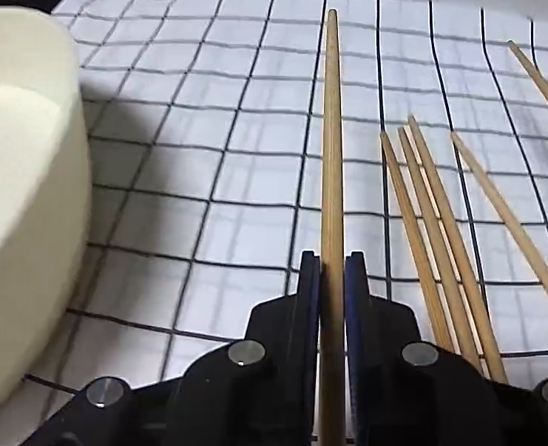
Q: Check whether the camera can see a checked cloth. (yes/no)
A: Yes.
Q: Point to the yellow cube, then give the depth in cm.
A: Not visible.
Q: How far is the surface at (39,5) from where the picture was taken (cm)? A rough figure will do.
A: 43
